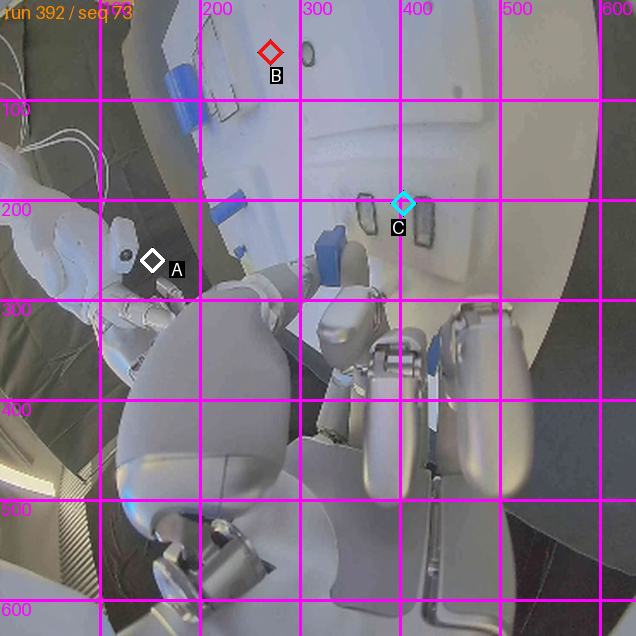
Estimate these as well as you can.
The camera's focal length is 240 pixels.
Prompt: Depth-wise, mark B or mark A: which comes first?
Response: Mark B.

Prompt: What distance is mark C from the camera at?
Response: 11.4cm.

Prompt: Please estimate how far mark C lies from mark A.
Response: 121.5cm.

